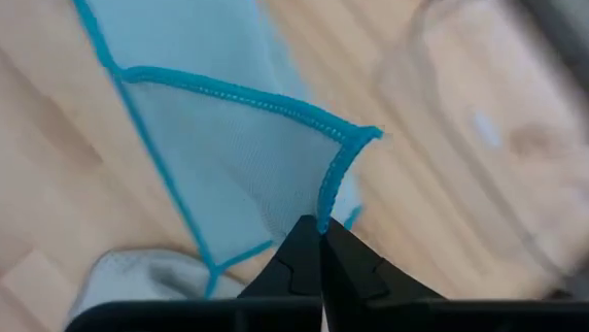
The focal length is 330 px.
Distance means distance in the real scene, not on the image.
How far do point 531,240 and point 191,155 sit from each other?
1.119 feet

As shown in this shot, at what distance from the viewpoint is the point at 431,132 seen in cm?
32.0

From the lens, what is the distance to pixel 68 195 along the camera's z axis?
287mm

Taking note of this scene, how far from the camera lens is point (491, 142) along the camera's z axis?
326mm

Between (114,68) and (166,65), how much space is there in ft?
0.146

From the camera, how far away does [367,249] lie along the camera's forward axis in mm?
81

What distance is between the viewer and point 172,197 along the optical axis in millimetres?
296

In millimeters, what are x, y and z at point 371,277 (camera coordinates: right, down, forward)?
(15, 22, 66)

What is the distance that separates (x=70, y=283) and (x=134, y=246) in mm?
63

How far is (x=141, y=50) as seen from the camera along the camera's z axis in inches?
11.55

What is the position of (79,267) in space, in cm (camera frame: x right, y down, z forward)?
(-18.9, 8.9, 28.8)

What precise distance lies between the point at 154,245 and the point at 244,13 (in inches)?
8.78

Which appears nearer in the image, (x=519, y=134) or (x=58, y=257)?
(x=58, y=257)

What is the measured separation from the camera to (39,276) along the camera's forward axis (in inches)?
11.19

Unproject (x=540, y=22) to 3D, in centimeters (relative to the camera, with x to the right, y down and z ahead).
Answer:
(23.9, -13.9, 32.7)

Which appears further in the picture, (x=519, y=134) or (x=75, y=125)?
(x=519, y=134)

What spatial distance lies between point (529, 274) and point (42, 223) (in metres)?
0.461

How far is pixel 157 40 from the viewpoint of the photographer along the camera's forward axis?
29.5 cm

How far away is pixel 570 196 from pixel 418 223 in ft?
0.532

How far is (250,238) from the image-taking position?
0.990 ft

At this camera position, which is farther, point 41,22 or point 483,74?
point 483,74
